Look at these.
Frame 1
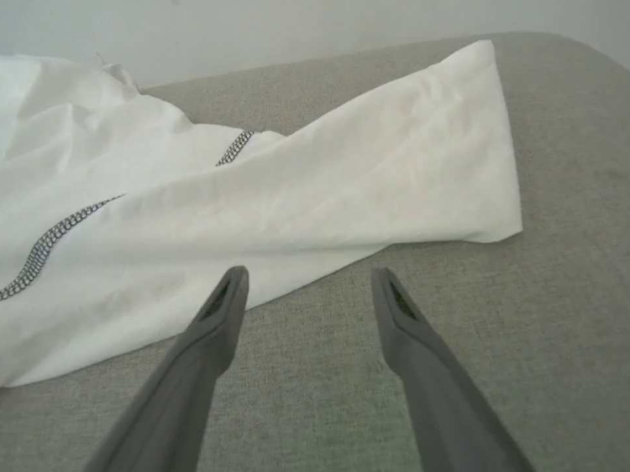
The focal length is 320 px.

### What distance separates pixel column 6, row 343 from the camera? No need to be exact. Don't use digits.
One hundred forty-two millimetres.

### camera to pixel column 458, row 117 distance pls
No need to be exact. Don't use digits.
One hundred ninety millimetres.

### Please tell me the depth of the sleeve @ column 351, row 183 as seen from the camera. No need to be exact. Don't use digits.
One hundred sixty-nine millimetres.

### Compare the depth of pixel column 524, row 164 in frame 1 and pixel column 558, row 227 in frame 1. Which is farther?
Pixel column 524, row 164 in frame 1.

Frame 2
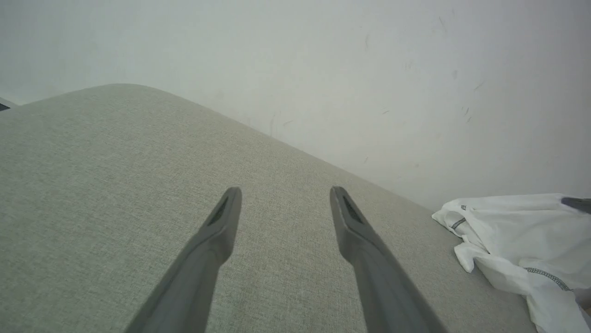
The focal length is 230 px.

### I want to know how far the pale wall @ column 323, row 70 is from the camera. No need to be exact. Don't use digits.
Four hundred ninety-nine millimetres.

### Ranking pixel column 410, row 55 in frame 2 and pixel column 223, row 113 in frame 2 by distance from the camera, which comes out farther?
Pixel column 223, row 113 in frame 2.

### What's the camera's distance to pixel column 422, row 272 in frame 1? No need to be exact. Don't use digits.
One hundred fifty-five millimetres.

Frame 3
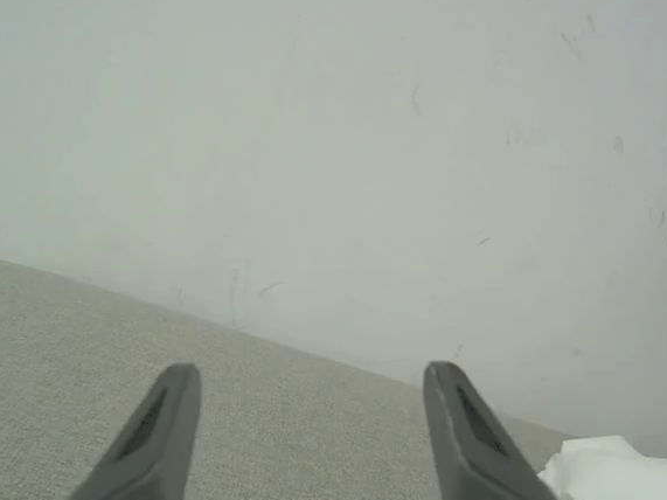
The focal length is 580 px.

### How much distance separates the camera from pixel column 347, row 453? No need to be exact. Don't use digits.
Three hundred sixty millimetres.

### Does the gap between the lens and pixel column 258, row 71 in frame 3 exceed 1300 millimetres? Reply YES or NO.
NO.

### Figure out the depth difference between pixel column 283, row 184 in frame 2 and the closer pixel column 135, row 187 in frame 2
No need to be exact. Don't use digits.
Ninety-four millimetres.

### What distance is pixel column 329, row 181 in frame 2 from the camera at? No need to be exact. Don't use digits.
Three hundred sixty-eight millimetres.

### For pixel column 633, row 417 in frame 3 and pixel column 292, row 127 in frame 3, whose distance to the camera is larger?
Pixel column 633, row 417 in frame 3.

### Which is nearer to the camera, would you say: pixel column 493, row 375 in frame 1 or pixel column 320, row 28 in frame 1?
Pixel column 493, row 375 in frame 1.

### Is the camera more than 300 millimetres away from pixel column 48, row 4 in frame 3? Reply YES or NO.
YES.

